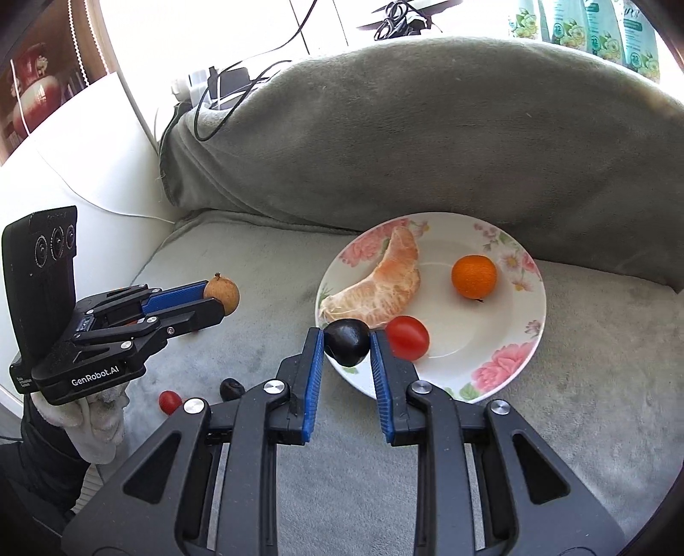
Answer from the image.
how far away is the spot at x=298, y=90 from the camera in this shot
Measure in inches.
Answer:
7.1
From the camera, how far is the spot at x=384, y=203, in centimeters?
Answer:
25.1
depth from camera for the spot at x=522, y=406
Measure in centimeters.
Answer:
13.2
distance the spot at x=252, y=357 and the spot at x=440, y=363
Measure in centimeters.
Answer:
16.1
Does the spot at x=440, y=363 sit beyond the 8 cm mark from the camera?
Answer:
yes
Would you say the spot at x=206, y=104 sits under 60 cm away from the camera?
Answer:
yes
